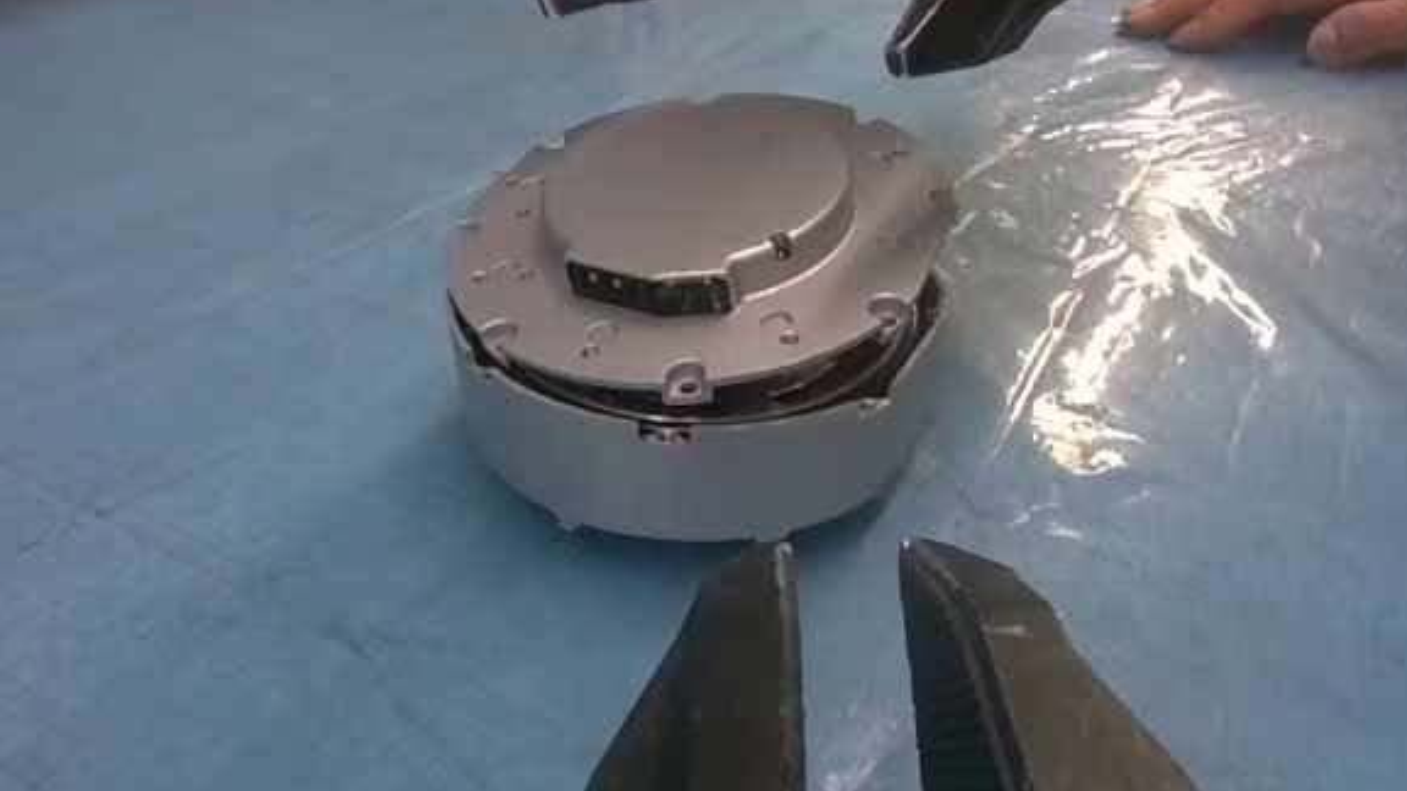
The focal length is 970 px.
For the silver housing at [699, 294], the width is 8 centimeters.
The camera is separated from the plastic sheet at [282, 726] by 14 centimeters.
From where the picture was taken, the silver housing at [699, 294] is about 15 centimeters away.
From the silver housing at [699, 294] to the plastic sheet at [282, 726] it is 9 centimeters.
